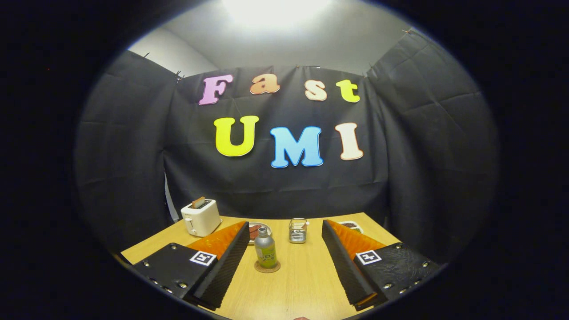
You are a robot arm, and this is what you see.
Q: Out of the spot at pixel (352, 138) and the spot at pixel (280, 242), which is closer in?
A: spot at pixel (280, 242)
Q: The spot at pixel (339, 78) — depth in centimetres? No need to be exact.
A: 90
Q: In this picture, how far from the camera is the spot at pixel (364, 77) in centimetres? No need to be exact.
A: 87
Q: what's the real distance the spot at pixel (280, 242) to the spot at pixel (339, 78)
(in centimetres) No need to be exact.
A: 129
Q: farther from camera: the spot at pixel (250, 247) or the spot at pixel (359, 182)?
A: spot at pixel (359, 182)
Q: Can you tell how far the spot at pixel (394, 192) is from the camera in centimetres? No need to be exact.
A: 74
